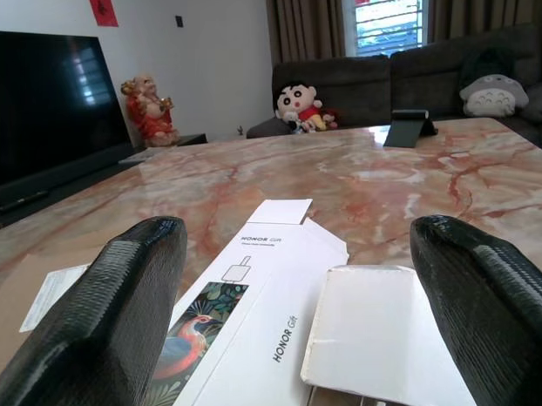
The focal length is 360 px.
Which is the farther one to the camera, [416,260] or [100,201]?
[100,201]

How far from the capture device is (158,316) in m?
0.077

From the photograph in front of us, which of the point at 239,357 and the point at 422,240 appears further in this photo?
the point at 239,357

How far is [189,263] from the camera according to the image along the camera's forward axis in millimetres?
393

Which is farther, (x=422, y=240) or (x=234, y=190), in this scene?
(x=234, y=190)

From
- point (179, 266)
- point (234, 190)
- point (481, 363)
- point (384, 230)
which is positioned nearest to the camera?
point (481, 363)

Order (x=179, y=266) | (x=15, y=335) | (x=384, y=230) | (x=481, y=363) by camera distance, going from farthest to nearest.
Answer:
(x=384, y=230) → (x=15, y=335) → (x=179, y=266) → (x=481, y=363)

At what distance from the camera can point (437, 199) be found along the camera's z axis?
0.448m

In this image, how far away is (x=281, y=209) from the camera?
0.396 m

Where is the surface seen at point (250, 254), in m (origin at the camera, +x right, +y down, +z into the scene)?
(-0.018, 0.046, 0.313)

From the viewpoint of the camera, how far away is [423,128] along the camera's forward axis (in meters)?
0.740

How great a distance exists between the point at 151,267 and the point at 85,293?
14 mm

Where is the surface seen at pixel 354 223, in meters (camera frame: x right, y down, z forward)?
(0.099, 0.024, 0.422)

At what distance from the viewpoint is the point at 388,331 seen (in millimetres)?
213

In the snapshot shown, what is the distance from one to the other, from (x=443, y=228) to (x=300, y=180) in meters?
0.522

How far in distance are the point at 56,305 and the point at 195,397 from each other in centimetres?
15.1

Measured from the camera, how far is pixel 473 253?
0.240 feet

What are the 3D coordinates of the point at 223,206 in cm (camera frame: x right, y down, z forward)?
(-7.4, 0.4, 55.0)

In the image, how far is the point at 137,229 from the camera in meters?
0.083

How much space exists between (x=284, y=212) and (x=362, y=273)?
0.498 ft

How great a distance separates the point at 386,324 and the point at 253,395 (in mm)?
89

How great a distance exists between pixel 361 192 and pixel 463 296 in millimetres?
446

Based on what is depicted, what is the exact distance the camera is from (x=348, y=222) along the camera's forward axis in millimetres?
427
